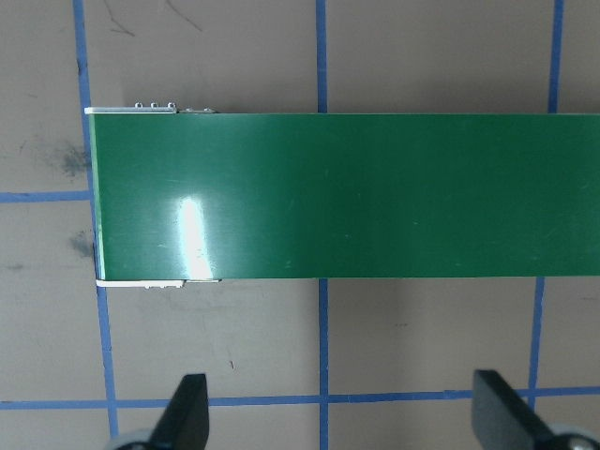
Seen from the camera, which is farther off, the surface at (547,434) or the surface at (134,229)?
the surface at (134,229)
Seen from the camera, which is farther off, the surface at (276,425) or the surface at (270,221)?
the surface at (276,425)
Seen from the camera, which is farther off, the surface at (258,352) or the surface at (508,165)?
the surface at (258,352)
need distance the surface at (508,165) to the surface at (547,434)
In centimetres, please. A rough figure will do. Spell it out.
thirty-three centimetres
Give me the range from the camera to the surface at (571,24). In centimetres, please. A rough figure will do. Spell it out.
forty-five centimetres
